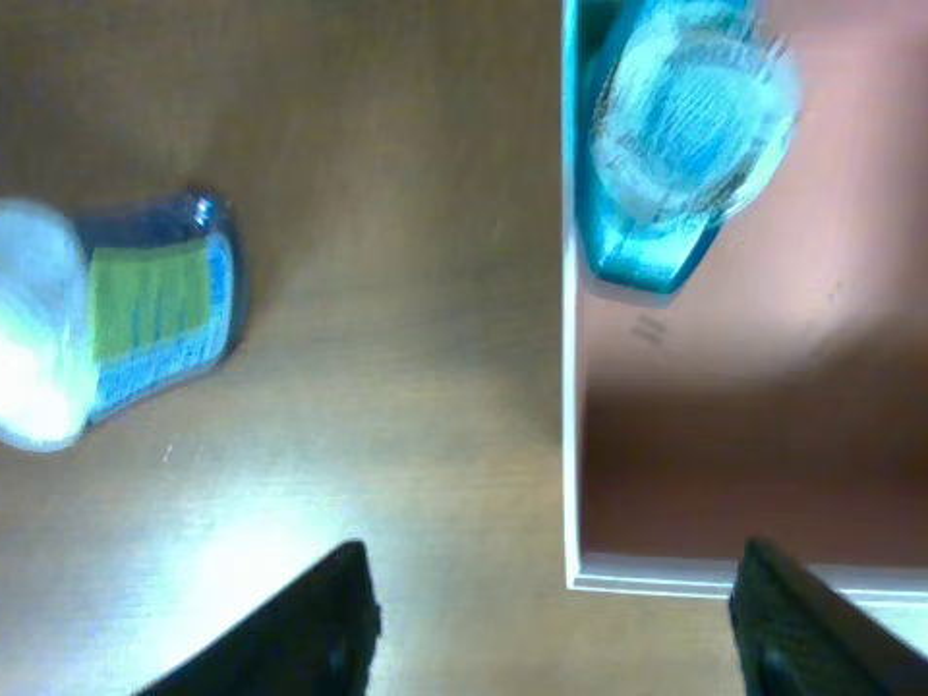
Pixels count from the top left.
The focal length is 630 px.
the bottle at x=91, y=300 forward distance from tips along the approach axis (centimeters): 12.1
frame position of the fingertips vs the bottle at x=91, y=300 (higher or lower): lower
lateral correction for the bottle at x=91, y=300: left
